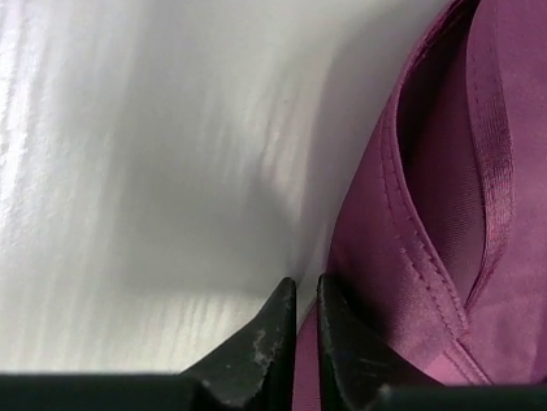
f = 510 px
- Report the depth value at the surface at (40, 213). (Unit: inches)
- roughly 4.8 inches
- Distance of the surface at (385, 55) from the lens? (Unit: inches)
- roughly 5.0 inches
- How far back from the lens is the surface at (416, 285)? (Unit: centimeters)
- roughly 11.7 centimeters
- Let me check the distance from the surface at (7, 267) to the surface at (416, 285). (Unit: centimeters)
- roughly 9.7 centimeters
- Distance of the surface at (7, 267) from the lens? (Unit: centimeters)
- roughly 12.5 centimeters
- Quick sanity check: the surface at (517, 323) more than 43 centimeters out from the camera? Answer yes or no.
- no
